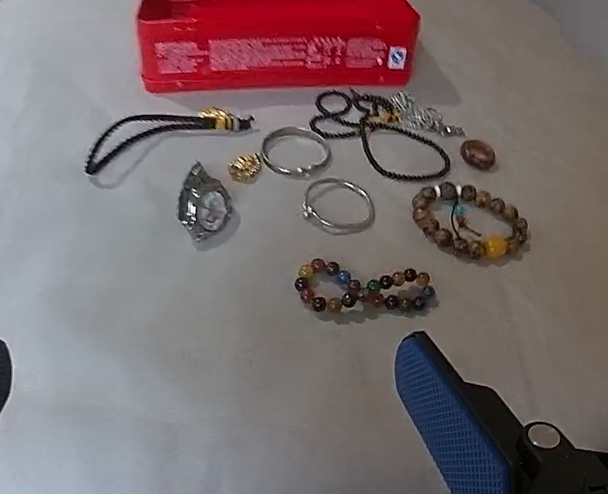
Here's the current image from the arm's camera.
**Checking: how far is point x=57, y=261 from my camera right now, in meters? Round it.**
0.26 m

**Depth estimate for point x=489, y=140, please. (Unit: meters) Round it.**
0.38 m

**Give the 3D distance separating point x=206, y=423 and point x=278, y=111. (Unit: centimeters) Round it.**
25 cm

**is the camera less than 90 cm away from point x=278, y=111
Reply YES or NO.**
YES

